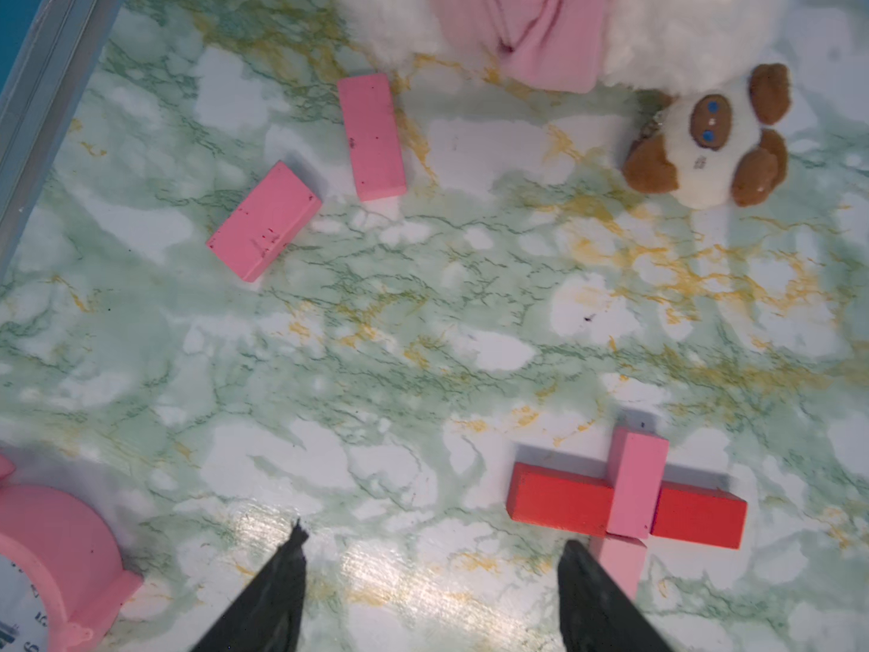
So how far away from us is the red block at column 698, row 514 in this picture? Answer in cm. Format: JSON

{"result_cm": 26.0}

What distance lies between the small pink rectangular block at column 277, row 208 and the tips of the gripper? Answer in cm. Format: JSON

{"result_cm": 18.9}

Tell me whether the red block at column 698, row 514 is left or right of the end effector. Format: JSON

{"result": "right"}

